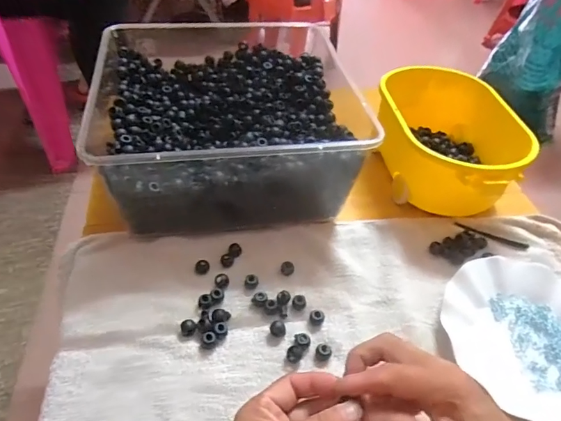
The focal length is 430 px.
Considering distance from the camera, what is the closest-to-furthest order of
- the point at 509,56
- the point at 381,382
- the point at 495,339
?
the point at 381,382 < the point at 495,339 < the point at 509,56

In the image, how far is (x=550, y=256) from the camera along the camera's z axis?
530 millimetres

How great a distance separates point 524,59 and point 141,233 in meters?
1.444

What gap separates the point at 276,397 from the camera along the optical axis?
331mm

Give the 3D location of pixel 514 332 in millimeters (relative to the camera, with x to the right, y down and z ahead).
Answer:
(244, 127, 449)

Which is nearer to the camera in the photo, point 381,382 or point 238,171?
point 381,382

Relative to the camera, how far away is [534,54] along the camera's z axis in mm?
1379

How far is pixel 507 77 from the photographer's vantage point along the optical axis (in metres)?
1.516

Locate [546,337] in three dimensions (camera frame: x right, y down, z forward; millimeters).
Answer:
(276, 131, 445)

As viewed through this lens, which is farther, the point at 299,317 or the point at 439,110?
the point at 439,110

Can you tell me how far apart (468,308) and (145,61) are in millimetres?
519

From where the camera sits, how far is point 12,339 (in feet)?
3.097

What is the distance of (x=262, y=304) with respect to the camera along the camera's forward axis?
1.473 ft

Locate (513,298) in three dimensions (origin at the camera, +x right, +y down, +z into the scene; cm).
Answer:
(25.7, 9.7, 47.3)

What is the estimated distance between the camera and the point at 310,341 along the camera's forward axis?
42.3 centimetres

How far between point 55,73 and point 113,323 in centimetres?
108.7

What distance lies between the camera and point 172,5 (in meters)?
2.075

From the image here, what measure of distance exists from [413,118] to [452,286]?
1.076 ft

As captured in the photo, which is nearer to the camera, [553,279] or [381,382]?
[381,382]

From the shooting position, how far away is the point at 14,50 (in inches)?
43.91

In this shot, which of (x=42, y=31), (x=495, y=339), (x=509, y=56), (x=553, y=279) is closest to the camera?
(x=495, y=339)

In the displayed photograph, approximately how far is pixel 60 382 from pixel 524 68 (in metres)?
1.591

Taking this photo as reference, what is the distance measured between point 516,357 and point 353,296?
17.0 centimetres
